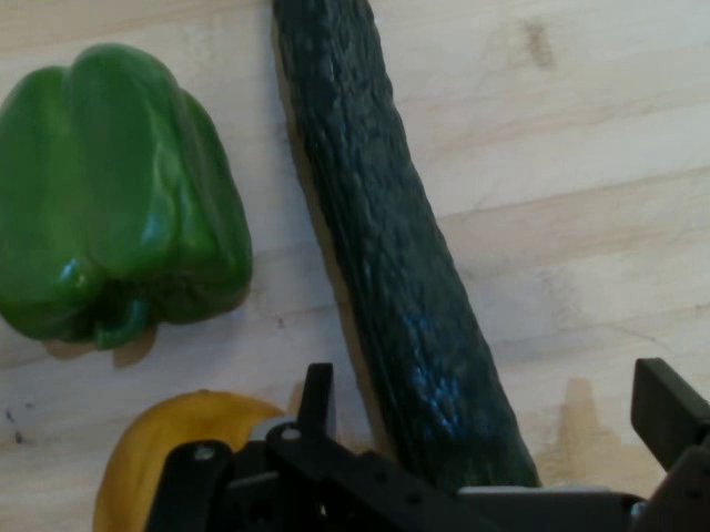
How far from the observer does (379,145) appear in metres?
0.22

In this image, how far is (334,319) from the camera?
24.3 cm

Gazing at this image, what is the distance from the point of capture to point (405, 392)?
20.2 centimetres

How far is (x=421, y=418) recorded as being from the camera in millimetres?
199

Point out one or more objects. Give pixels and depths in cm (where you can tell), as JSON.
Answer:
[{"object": "long dark green cucumber", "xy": [399, 277], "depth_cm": 21.0}, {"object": "green bell pepper", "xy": [117, 195], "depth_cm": 18.4}, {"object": "yellow pepper", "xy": [183, 438]}]

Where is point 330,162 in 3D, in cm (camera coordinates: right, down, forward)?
(-0.9, -3.4, 22.3)

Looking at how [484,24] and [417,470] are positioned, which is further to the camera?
[484,24]

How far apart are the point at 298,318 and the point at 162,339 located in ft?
0.16

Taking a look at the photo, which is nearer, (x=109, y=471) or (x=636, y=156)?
(x=109, y=471)

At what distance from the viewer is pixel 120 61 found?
200 millimetres

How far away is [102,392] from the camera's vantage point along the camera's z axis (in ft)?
0.78

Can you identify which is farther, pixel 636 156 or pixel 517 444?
pixel 636 156

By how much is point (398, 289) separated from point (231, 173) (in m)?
0.09

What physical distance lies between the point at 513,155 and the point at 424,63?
0.05 meters

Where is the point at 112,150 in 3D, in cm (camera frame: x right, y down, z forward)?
(-6.8, -3.2, 18.8)

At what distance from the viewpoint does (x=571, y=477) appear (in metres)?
0.23

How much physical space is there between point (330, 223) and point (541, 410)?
0.322 ft

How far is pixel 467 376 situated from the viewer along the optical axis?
0.20m
